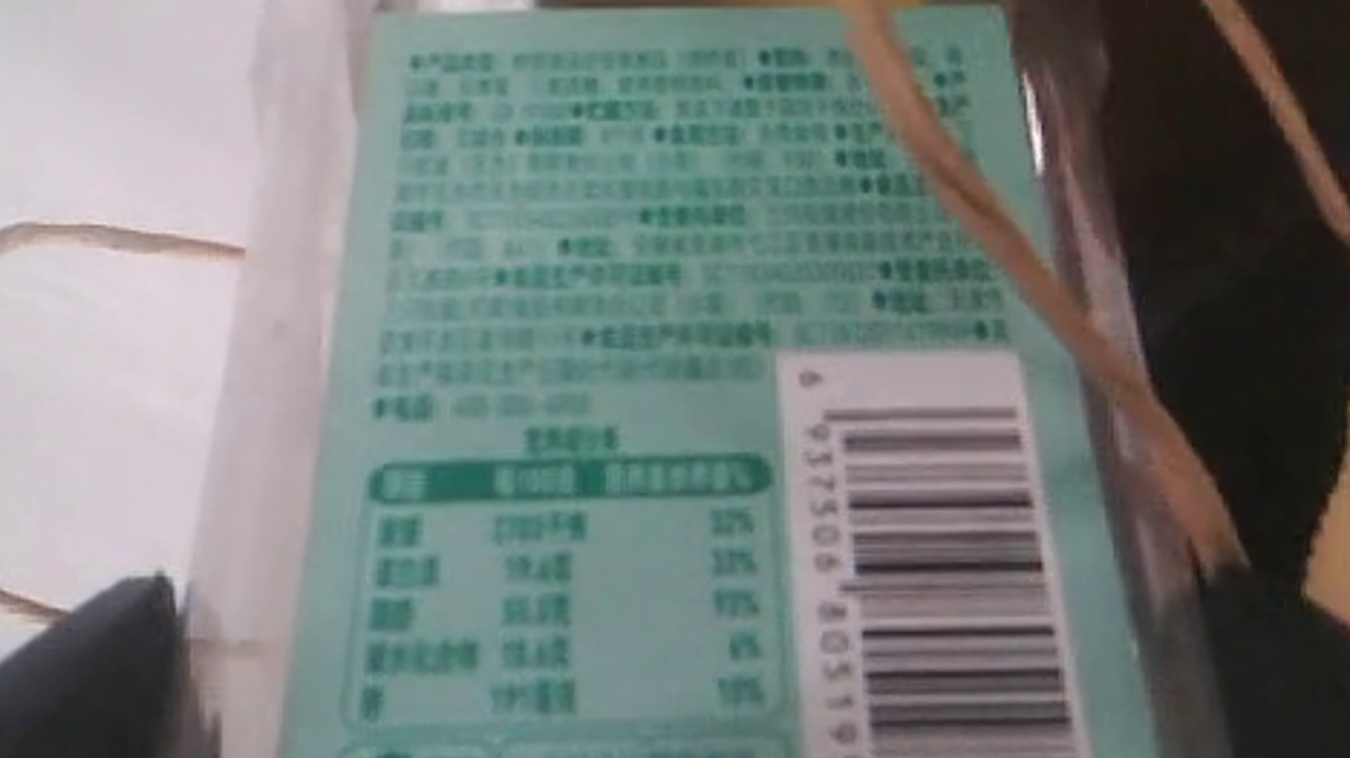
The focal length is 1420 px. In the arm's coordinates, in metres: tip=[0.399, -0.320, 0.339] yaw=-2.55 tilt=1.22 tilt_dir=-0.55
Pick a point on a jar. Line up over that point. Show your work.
Jar: at (716, 384)
Spot straight below the gripper: (698, 668)
Offset right in the image ≈ 0.022 m
Offset up in the image ≈ 0.009 m
Image right, in the arm's axes = (cos(yaw), sin(yaw)) = (cos(-2.55), sin(-2.55)) = (-0.830, -0.558)
Image up, in the arm's axes = (-sin(yaw), cos(yaw)) = (0.558, -0.830)
Move = offset right × image right + offset up × image up = 0.022 × (-0.830, -0.558) + 0.009 × (0.558, -0.830) = (-0.013, -0.020) m
Target = tip + move = (0.399, -0.320) + (-0.013, -0.020) = (0.386, -0.340) m
Length of the move = √((-0.013)² + (-0.020)²) = 0.024 m
Already lined up (within 0.02 m)? 0.024 ≥ 0.02, so no
